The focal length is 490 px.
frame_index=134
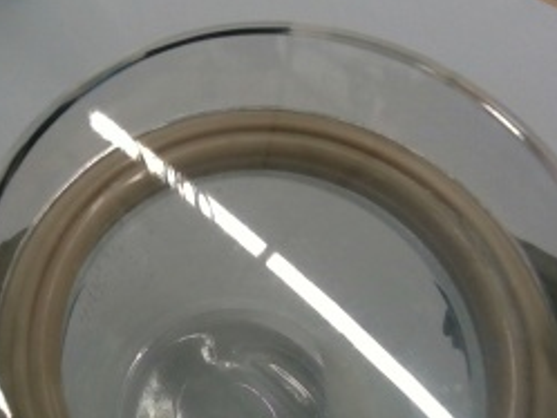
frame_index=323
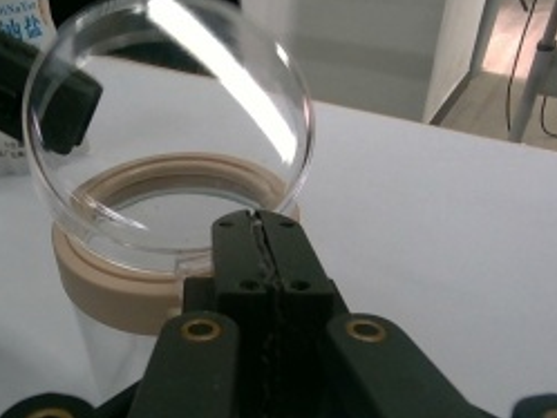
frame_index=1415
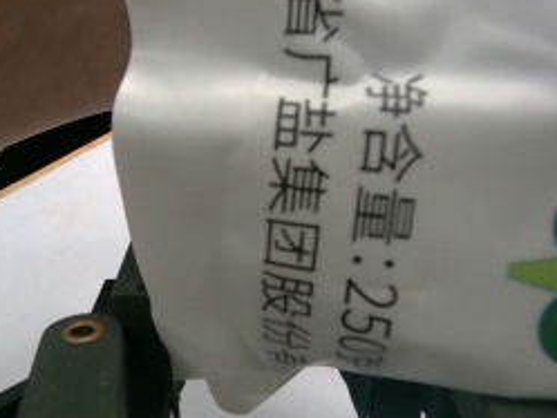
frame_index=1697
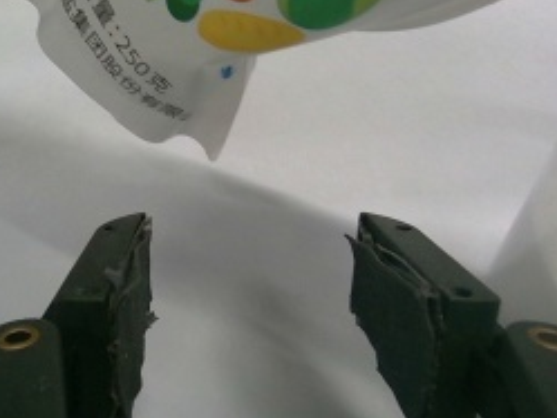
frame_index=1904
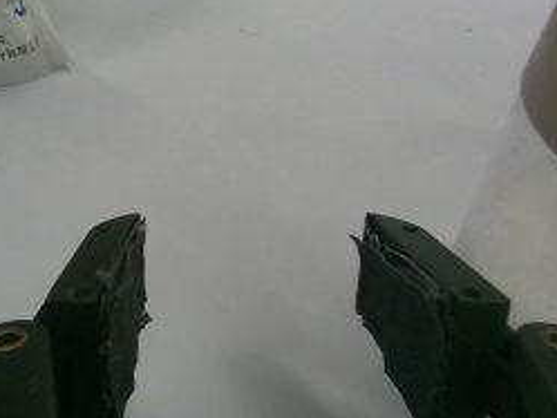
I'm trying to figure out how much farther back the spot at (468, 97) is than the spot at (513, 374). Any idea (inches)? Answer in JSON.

{"value_in": 7.0}

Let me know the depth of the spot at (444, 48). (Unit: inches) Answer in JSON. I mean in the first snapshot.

{"value_in": 11.6}

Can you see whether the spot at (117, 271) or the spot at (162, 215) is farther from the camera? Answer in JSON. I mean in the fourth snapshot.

{"value": "spot at (162, 215)"}

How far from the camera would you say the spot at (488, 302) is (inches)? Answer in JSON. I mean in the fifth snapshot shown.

{"value_in": 2.9}

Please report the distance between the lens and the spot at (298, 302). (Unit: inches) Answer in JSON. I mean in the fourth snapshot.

{"value_in": 5.6}

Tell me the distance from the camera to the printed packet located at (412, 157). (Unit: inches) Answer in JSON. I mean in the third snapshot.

{"value_in": 2.3}

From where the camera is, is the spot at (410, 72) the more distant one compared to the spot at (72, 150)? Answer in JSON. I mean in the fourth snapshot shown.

{"value": true}

